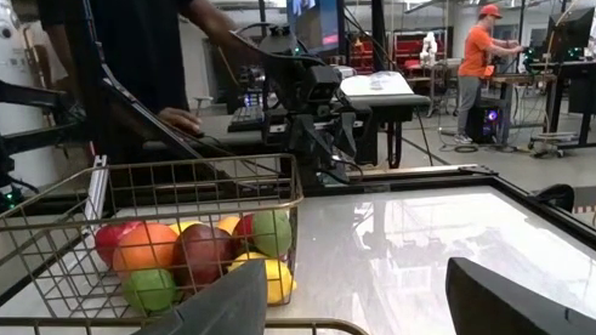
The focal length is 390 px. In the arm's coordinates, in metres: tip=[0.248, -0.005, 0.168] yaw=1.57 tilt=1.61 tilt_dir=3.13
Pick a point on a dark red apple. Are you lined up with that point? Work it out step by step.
Dark red apple: pixel (203, 244)
Spot straight below the gripper: below the image
Gap right in the image ≈ -0.141 m
Gap up in the image ≈ 0.293 m
Image right, in the arm's axes = (cos(yaw), sin(yaw)) = (cos(1.57), sin(1.57)) = (0.001, 1.000)
Image up, in the arm's axes = (-sin(yaw), cos(yaw)) = (-1.000, 0.001)
Move = gap right * image right + gap up * image up = -0.141 * (0.001, 1.000) + 0.293 * (-1.000, 0.001) = (-0.293, -0.141) m
Target = tip + move = (0.248, -0.005) + (-0.293, -0.141) = (-0.045, -0.146) m
Length of the move = sqrt((-0.293)^2 + (-0.141)^2) = 0.325 m
Lined up (within 0.02 m)? 0.325 >= 0.02, so no
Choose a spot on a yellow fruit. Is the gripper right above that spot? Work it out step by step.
Yellow fruit: pixel (282, 284)
Spot straight below the gripper: below the image
Gap right in the image ≈ -0.056 m
Gap up in the image ≈ 0.267 m
Image right, in the arm's axes = (cos(yaw), sin(yaw)) = (cos(1.57), sin(1.57)) = (0.001, 1.000)
Image up, in the arm's axes = (-sin(yaw), cos(yaw)) = (-1.000, 0.001)
Move = gap right * image right + gap up * image up = -0.056 * (0.001, 1.000) + 0.267 * (-1.000, 0.001) = (-0.267, -0.056) m
Target = tip + move = (0.248, -0.005) + (-0.267, -0.056) = (-0.019, -0.061) m
Length of the move = sqrt((-0.267)^2 + (-0.056)^2) = 0.273 m
Lined up (within 0.02 m)? 0.273 >= 0.02, so no
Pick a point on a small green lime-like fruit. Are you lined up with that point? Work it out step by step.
Small green lime-like fruit: pixel (149, 287)
Spot straight below the gripper: below the image
Gap right in the image ≈ -0.189 m
Gap up in the image ≈ 0.256 m
Image right, in the arm's axes = (cos(yaw), sin(yaw)) = (cos(1.57), sin(1.57)) = (0.001, 1.000)
Image up, in the arm's axes = (-sin(yaw), cos(yaw)) = (-1.000, 0.001)
Move = gap right * image right + gap up * image up = -0.189 * (0.001, 1.000) + 0.256 * (-1.000, 0.001) = (-0.256, -0.189) m
Target = tip + move = (0.248, -0.005) + (-0.256, -0.189) = (-0.008, -0.194) m
Length of the move = sqrt((-0.256)^2 + (-0.189)^2) = 0.318 m
Lined up (within 0.02 m)? 0.318 >= 0.02, so no
